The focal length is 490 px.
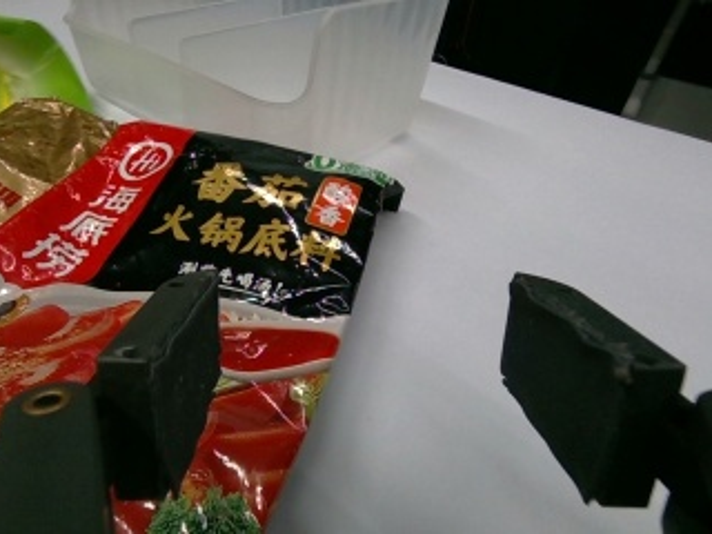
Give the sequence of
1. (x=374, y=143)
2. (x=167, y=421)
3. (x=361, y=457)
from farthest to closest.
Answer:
(x=374, y=143) → (x=361, y=457) → (x=167, y=421)

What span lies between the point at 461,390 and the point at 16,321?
15.0 cm

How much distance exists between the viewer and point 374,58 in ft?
0.82

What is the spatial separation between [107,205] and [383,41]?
0.16m

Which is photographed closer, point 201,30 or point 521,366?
point 521,366

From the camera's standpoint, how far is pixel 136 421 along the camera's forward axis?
0.06 metres

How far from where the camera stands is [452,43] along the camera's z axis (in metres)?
1.80

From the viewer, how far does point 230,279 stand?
0.17 meters

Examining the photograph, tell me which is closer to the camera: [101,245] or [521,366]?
[521,366]

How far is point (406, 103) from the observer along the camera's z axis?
0.30 metres

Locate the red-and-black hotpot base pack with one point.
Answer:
(179, 268)

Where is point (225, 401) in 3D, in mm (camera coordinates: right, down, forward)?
(-36, 38, 132)

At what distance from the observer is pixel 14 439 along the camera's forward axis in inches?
2.15

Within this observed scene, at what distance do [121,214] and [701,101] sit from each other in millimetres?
1700

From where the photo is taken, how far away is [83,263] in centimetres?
17.8

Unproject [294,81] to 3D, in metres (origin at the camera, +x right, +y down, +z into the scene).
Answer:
(-0.042, -0.127, 0.327)

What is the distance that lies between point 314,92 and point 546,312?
174 millimetres

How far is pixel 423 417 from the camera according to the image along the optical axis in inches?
6.63
